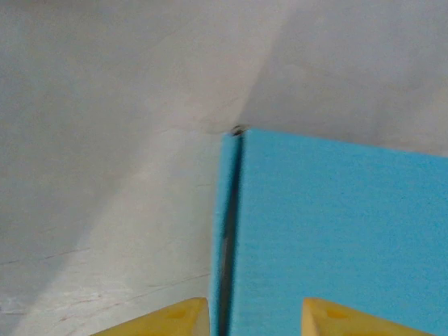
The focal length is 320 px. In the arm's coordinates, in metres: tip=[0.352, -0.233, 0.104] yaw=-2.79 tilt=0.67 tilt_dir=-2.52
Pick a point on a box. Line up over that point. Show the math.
Box: pixel (362, 243)
Spot straight below the gripper: (153, 231)
Gap right in the image: about 0.074 m
Gap up in the image: about -0.004 m
Image right, in the arm's axes = (cos(yaw), sin(yaw)) = (cos(-2.79), sin(-2.79)) = (-0.939, -0.344)
Image up, in the arm's axes = (-sin(yaw), cos(yaw)) = (0.344, -0.939)
Move = gap right * image right + gap up * image up = 0.074 * (-0.939, -0.344) + (-0.004) * (0.344, -0.939) = (-0.071, -0.022) m
New position = tip + move = (0.352, -0.233) + (-0.071, -0.022) = (0.281, -0.255) m
Length of the move = sqrt((-0.071)^2 + (-0.022)^2) = 0.074 m
Lined up before the move (within 0.02 m)? 0.074 >= 0.02, so no
